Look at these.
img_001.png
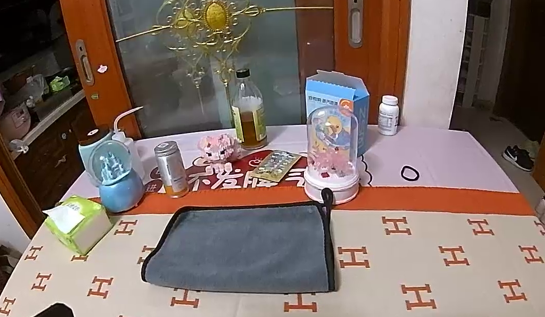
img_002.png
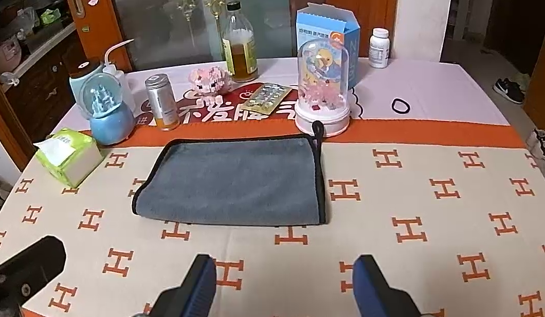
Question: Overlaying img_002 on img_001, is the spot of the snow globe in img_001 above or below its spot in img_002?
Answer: below

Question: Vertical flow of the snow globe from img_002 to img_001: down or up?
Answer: down

